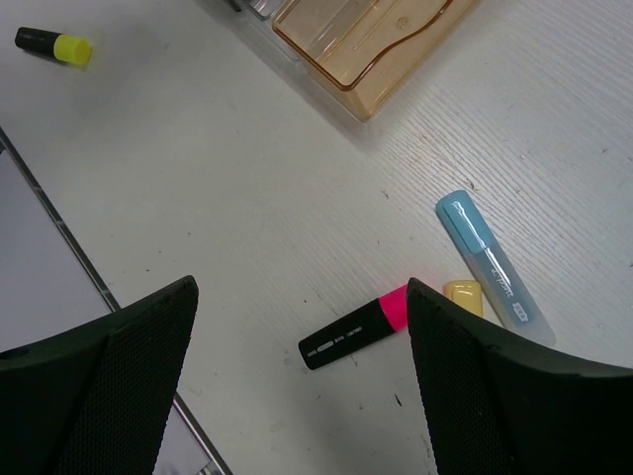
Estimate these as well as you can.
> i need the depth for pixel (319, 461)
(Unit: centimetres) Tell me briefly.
About 29.4 cm from the camera.
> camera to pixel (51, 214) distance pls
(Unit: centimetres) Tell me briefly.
40.3 cm, roughly.
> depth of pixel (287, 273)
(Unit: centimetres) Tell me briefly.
Somewhere near 31.5 cm.
